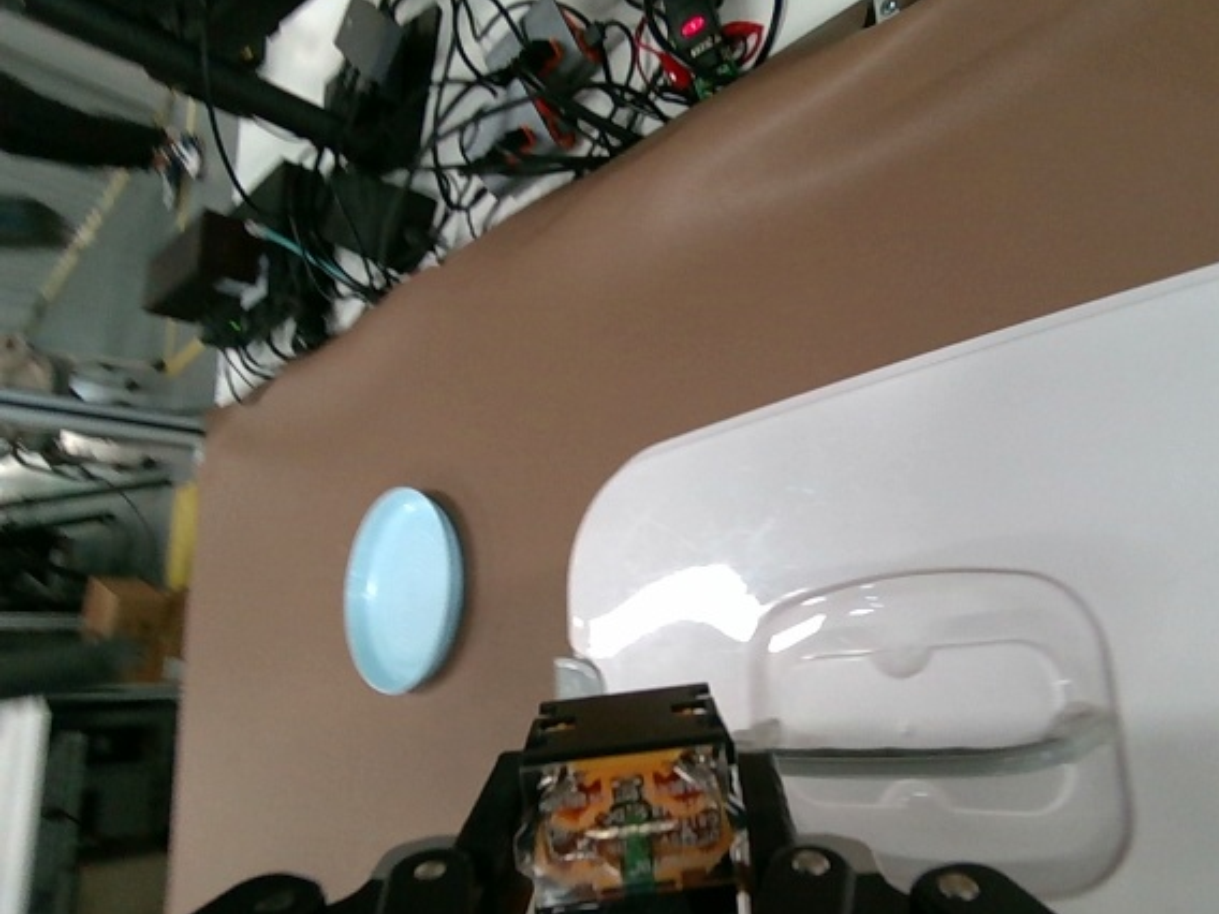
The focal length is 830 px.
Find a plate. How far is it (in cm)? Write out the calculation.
Pixel: (402, 591)
Edges: (396, 694), (413, 489)
Apparent size = √((413 − 396)² + (694 − 489)²) = 206 px
Physical size ≈ 18.1 cm
Distance = focal length × physical size ÷ apparent size = 830 × 18.1 ÷ 206 = 72.9 cm
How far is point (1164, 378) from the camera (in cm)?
22.2
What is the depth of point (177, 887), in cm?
105.9
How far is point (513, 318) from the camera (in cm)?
70.2
